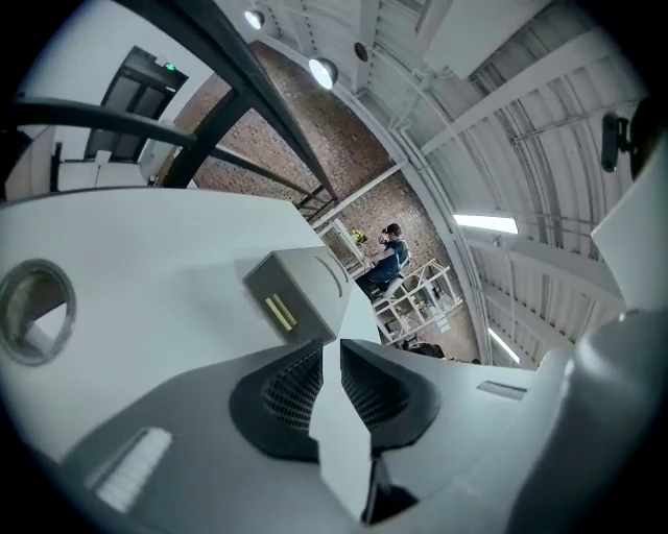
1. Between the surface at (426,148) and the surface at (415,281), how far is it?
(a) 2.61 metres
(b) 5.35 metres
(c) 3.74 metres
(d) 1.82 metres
(a)
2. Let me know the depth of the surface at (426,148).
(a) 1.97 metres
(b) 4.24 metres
(a)
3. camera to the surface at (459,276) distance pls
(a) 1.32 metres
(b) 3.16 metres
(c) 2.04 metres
(b)
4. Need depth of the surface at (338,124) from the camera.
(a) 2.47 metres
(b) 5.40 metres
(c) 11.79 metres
(a)
